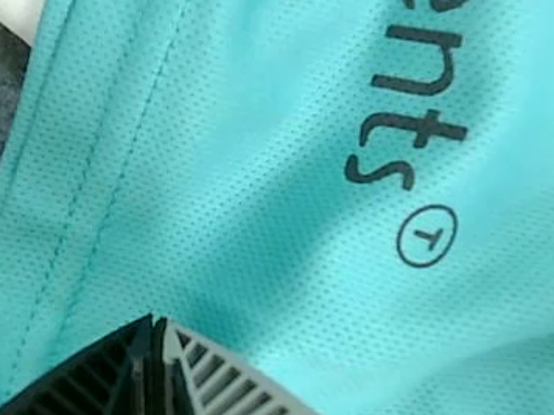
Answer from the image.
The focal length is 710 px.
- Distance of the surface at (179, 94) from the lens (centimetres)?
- 11.8 cm
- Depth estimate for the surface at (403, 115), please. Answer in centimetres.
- 12.8 cm
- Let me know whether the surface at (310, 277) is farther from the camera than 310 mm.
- no
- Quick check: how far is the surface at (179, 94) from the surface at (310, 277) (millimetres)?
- 39 mm
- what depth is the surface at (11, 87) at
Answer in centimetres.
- 12.7 cm
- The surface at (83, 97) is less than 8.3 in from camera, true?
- yes
